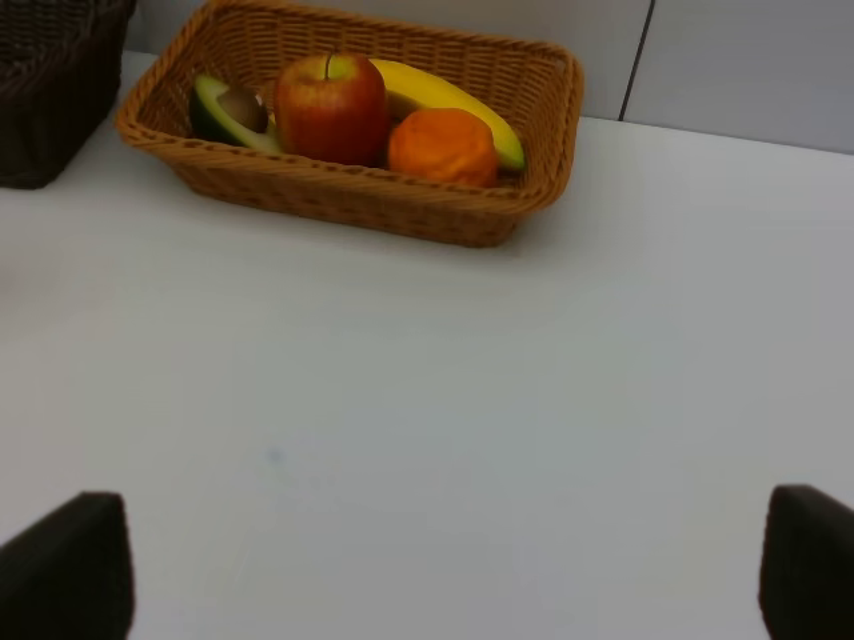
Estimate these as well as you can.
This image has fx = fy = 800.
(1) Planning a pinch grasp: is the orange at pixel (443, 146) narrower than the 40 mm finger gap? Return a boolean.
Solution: false
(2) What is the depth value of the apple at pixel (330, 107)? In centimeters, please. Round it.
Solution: 52 cm
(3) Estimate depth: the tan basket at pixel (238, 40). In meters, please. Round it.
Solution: 0.63 m
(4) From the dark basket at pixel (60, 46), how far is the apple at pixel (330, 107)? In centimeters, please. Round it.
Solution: 17 cm
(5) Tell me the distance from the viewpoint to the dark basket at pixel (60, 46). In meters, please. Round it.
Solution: 0.51 m
